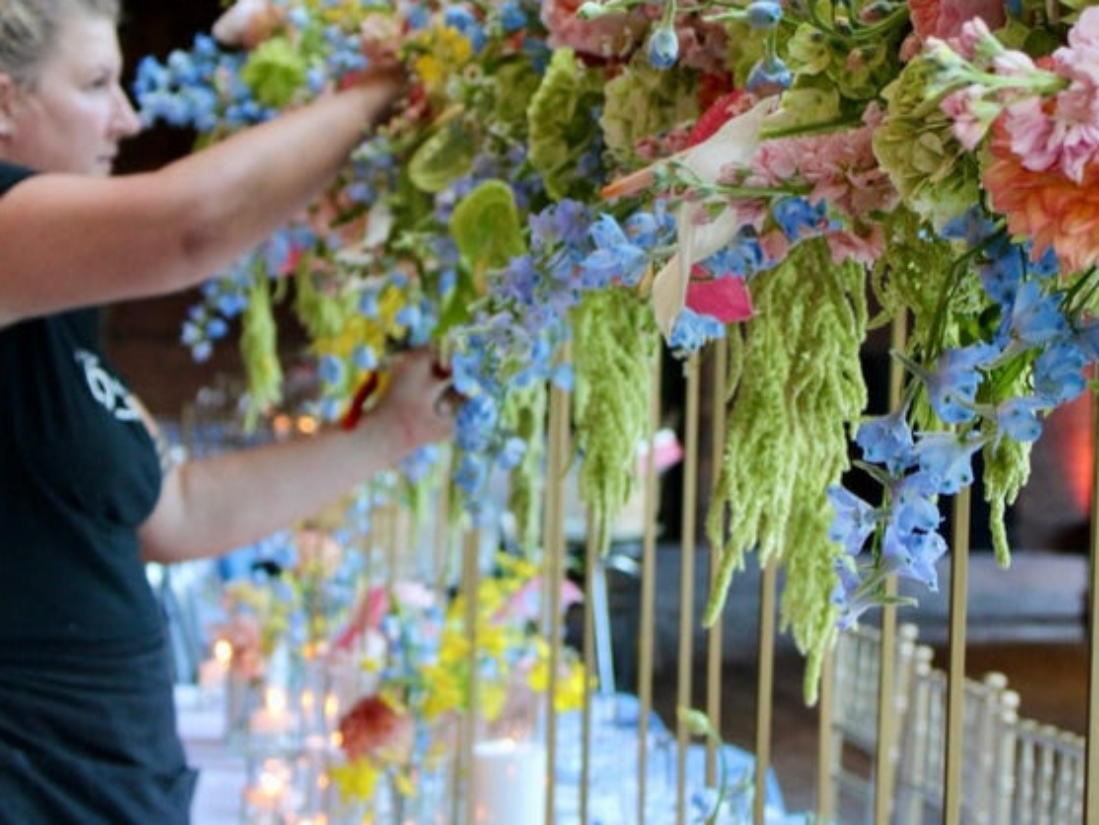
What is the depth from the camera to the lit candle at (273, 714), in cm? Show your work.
Edge pixels: (273, 685), (273, 737)
Physical span across the view ≈ 7.4 cm
Span in the image = 737 − 685 = 52 px
Focal length ≈ 3710 px
Distance = focal length × physical span ÷ span in the image = 3710 × 7.4 ÷ 52 = 528.0 cm
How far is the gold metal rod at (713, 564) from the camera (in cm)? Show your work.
Edge pixels: (719, 342), (710, 786)
Physical span across the view ≈ 28.5 cm
Span in the image = √((719 − 710)² + (786 − 342)²) = 444 px
Distance = focal length × physical span ÷ span in the image = 3710 × 28.5 ÷ 444 = 238.1 cm
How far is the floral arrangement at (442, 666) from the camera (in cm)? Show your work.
Edge pixels: (337, 731), (540, 578)
Physical span across the view ≈ 30.1 cm
Span in the image = √((540 − 337)² + (731 − 578)²) = 254 px
Distance = focal length × physical span ÷ span in the image = 3710 × 30.1 ÷ 254 = 439.6 cm
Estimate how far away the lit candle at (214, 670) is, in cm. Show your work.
Edge pixels: (219, 638), (209, 695)
Physical span across the view ≈ 10.4 cm
Span in the image = √((219 − 209)² + (695 − 638)²) = 58 px
Distance = focal length × physical span ÷ span in the image = 3710 × 10.4 ÷ 58 = 665.2 cm
